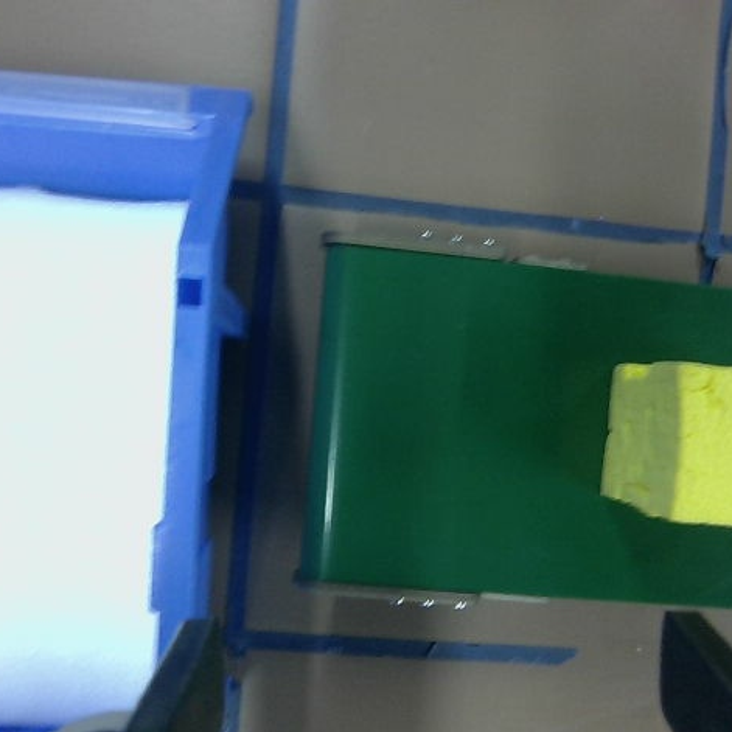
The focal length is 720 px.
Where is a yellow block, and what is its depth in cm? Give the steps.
Location: (712, 443)
Edges: (706, 523), (721, 367)
Span in pixels = √((721 - 706)² + (523 - 367)²) = 157 px
True span ≈ 5.8 cm
Depth = focal length × true span / span in pixels = 720 × 5.8 / 157 = 26.6 cm
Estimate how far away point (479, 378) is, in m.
0.315
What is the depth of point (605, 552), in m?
0.317
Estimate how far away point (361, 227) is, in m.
0.384
